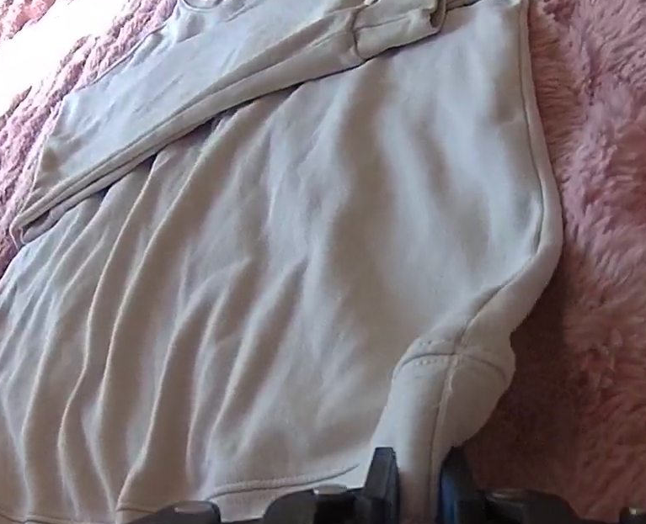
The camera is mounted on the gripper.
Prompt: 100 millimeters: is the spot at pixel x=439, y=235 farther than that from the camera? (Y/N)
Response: Y

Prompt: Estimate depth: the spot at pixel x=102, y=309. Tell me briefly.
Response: 375 millimeters or so.

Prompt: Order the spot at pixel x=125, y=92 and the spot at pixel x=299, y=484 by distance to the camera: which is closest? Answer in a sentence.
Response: That's the spot at pixel x=299, y=484.

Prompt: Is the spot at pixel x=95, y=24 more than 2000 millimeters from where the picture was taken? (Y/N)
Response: N

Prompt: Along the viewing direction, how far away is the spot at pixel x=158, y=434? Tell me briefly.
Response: 288 millimeters from the camera.

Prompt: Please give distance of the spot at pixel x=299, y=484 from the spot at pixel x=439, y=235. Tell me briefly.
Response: 113 millimeters or so.

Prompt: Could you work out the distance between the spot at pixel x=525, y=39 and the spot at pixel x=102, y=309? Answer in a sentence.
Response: That's roughly 286 millimeters.

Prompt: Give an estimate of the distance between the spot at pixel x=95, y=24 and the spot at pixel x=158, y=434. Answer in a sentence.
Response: My estimate is 906 millimeters.

